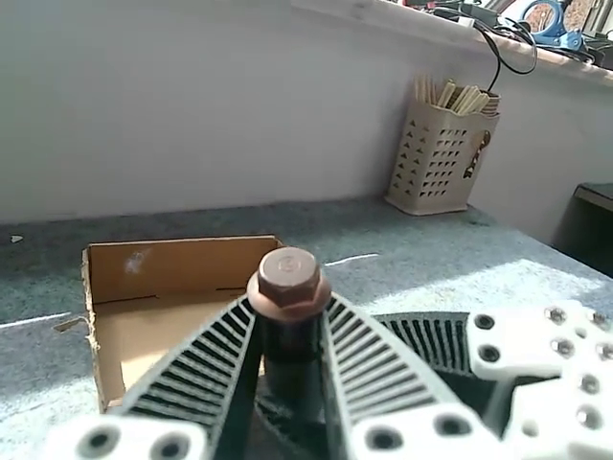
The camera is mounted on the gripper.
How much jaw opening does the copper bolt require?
2.0 centimetres

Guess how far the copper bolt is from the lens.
10.3 centimetres

